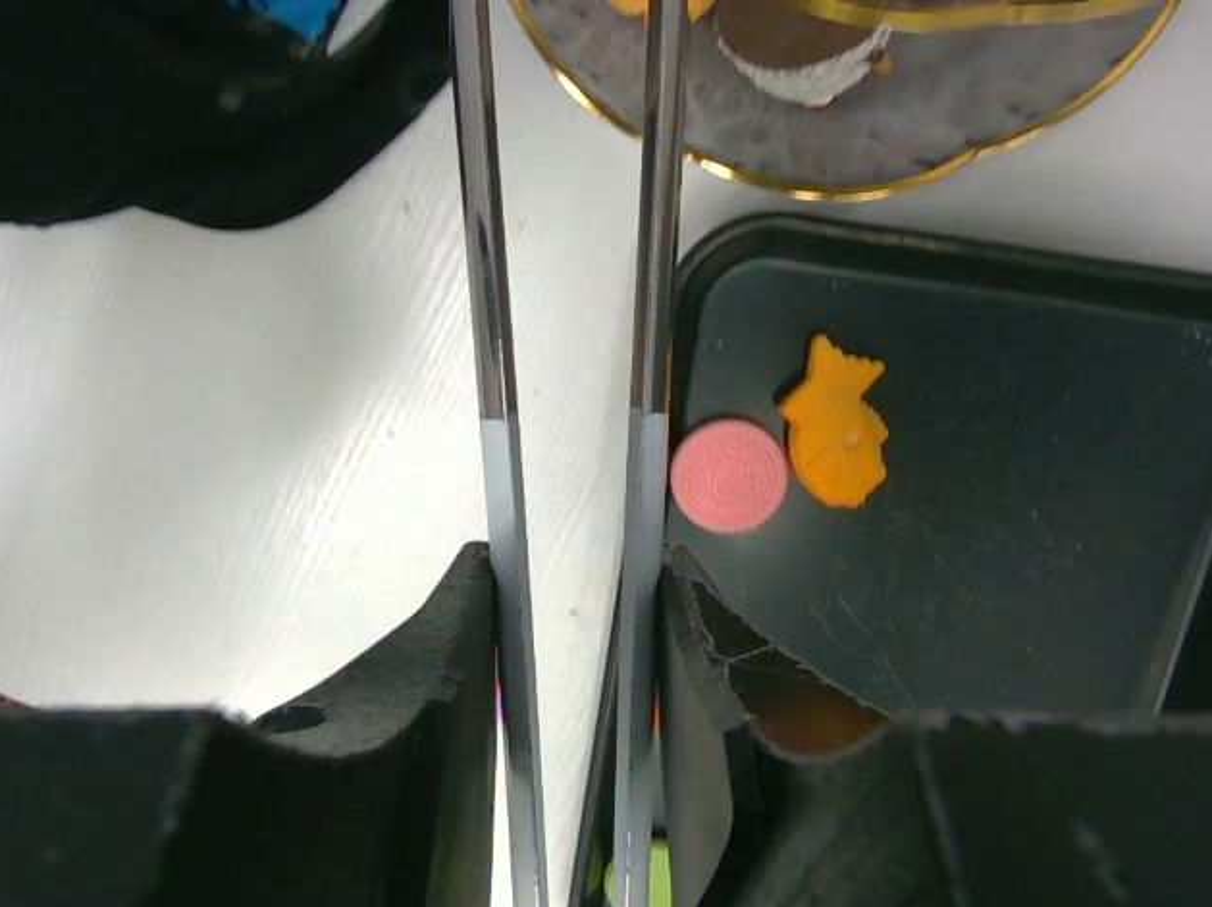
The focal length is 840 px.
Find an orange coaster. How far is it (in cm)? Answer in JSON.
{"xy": [837, 428], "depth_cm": 30.4}
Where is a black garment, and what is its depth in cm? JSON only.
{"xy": [64, 110], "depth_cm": 24.7}
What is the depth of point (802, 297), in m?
0.308
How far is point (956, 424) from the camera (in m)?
0.315
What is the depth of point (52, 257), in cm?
31.8
